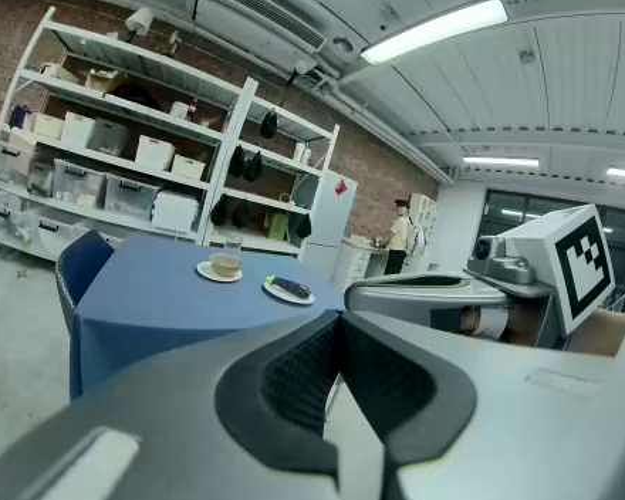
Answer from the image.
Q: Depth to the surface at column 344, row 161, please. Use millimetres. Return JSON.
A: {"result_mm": 2965}
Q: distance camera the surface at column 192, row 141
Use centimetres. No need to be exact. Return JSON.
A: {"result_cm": 192}
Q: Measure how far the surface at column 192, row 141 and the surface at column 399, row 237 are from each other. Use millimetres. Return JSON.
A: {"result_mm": 2828}
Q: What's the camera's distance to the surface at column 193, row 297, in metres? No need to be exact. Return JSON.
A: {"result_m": 0.54}
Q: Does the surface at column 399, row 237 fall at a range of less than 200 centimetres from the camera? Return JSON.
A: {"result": false}
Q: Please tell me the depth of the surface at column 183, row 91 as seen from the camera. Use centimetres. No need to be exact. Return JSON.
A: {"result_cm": 164}
